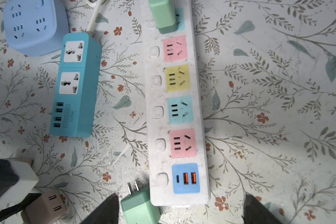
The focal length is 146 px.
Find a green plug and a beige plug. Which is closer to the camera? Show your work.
Green plug: pixel (162, 12), depth ≈ 17.8 cm
Beige plug: pixel (43, 211), depth ≈ 21.8 cm
Comparison: 17.8 < 21.8
Closer to the camera: green plug
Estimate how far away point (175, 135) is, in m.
0.195
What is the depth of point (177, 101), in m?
0.200
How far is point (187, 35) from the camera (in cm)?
20.9
